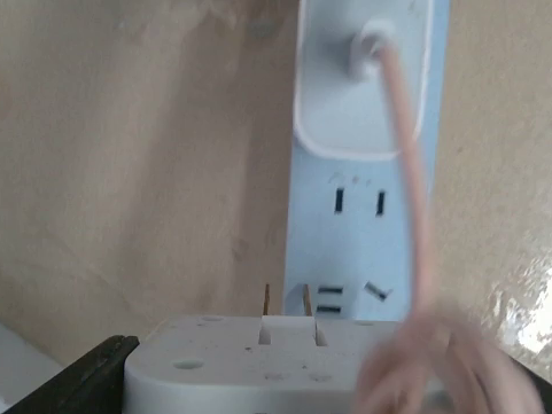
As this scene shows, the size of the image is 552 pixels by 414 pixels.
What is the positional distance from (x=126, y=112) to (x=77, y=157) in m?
0.028

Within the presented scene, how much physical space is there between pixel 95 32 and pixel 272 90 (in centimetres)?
7.3

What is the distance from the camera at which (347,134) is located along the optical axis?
12.4 centimetres

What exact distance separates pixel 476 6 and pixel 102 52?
0.460ft

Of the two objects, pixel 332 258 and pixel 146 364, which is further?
pixel 332 258

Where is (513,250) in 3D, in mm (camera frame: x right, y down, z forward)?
(87, 16, 160)

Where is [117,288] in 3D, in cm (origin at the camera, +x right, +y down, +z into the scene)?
(-6.5, 3.3, 18.5)

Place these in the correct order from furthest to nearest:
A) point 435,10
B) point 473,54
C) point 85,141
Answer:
point 85,141 → point 473,54 → point 435,10

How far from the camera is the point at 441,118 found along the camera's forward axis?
0.160 m

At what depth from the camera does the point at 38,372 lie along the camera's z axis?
0.600 ft

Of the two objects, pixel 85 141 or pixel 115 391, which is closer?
pixel 115 391

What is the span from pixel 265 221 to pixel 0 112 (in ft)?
0.386

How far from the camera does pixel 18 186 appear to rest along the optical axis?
187mm

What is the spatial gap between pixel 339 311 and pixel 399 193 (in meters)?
0.042

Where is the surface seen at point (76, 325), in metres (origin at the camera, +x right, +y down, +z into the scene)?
(-0.083, 0.049, 0.189)

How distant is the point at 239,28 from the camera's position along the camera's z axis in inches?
6.57

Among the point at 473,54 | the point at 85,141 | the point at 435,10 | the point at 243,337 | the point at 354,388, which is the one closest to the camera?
the point at 354,388

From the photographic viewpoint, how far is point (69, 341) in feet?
0.626

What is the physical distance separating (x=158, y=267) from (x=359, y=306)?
0.084m

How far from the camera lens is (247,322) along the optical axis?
10.6 centimetres

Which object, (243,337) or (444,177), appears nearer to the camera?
(243,337)

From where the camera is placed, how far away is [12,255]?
0.625 feet

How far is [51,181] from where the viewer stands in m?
0.184
